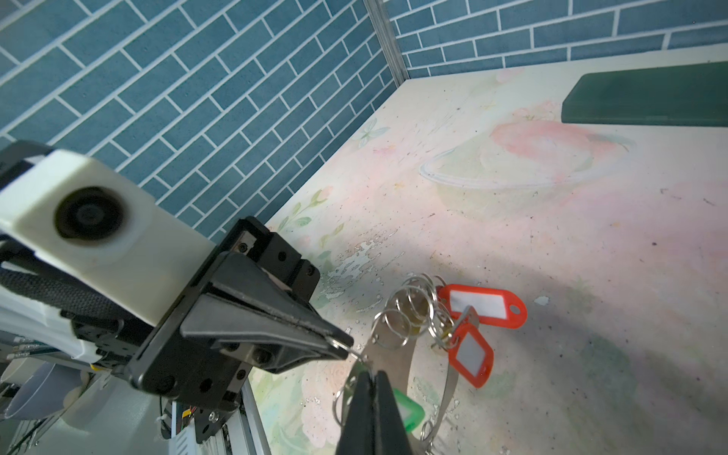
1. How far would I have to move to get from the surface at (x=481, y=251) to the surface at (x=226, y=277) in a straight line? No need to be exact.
~0.28 metres
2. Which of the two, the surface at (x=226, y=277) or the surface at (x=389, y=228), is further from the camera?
The surface at (x=389, y=228)
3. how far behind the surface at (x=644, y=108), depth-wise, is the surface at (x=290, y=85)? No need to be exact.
~0.33 metres
